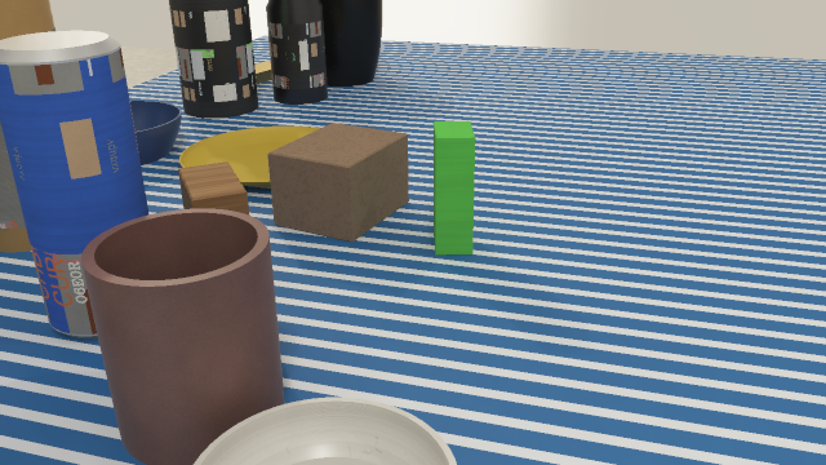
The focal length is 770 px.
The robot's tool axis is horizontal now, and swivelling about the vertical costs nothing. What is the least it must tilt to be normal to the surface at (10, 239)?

0 deg

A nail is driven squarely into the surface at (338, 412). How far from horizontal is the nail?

11 deg

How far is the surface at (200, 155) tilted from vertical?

69 deg

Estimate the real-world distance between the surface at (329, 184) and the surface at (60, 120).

163 mm

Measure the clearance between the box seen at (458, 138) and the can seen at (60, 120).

148 mm

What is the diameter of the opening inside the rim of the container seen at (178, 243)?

56 mm

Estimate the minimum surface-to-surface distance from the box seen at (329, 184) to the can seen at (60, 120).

98 mm

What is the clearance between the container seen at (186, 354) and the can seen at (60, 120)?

46 mm

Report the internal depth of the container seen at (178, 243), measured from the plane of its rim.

72 mm

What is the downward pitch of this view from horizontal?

25 deg

